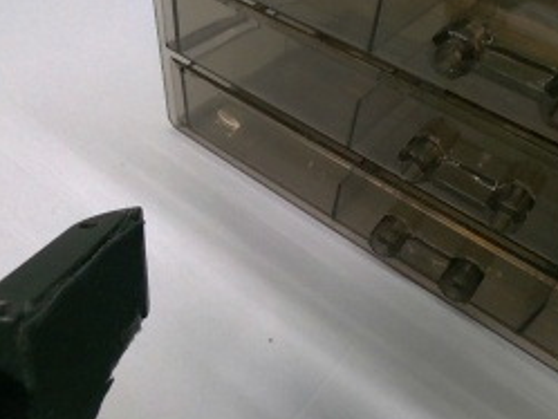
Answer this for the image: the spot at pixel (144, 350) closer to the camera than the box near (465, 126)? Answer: No.
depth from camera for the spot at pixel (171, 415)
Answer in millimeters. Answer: 132 mm.
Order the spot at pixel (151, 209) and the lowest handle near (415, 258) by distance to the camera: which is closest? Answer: The lowest handle near (415, 258).
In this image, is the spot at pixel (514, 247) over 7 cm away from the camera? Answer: Yes.
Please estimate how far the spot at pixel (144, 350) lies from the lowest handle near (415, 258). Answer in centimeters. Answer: 8.4 cm.
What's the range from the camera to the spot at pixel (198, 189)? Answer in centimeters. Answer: 18.3 cm.
